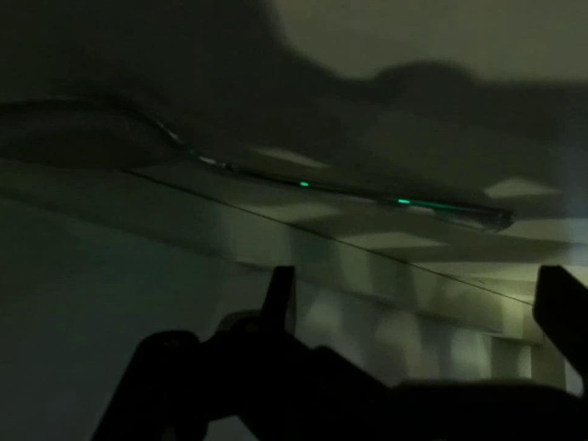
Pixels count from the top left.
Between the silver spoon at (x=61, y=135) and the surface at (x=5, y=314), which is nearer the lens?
The silver spoon at (x=61, y=135)

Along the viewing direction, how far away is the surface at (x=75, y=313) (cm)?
19.9 centimetres

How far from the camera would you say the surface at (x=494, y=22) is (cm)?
9.7 centimetres

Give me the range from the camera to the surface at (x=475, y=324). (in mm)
237 millimetres

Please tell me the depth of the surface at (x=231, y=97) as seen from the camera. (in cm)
14.3 centimetres

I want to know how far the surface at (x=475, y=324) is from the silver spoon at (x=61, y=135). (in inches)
8.3 inches

